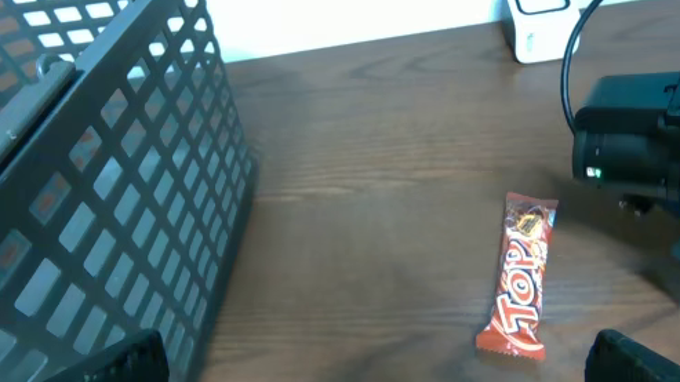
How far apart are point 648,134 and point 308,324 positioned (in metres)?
0.309

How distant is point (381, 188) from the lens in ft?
1.682

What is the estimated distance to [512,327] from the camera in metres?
0.349

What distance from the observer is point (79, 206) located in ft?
0.805

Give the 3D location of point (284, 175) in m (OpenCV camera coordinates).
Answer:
(-0.066, -0.019, 0.557)

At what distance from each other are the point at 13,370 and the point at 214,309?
22.0 centimetres

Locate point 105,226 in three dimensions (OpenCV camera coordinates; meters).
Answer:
(-0.132, 0.020, 0.262)

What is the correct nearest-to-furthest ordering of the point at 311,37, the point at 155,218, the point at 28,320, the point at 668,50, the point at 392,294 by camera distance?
the point at 28,320 < the point at 155,218 < the point at 392,294 < the point at 668,50 < the point at 311,37

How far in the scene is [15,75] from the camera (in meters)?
0.483

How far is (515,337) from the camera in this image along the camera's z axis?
0.346 meters

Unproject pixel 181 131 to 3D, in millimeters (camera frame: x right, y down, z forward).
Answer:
(-119, -45, 348)

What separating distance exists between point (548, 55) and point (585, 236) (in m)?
0.314

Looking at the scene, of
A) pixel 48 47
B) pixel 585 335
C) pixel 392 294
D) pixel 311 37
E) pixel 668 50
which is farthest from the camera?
pixel 311 37

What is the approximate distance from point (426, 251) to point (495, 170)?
0.443 feet

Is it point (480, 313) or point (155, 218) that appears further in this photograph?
point (480, 313)

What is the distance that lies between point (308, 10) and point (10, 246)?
2.007 feet

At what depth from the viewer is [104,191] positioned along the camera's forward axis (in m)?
0.269

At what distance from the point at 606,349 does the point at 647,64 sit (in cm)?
63.9

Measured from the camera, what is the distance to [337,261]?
0.455 metres

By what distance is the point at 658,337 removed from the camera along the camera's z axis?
13.42 inches

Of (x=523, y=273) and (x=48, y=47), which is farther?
(x=48, y=47)

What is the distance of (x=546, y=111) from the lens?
54.7 cm

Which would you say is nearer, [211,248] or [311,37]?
[211,248]
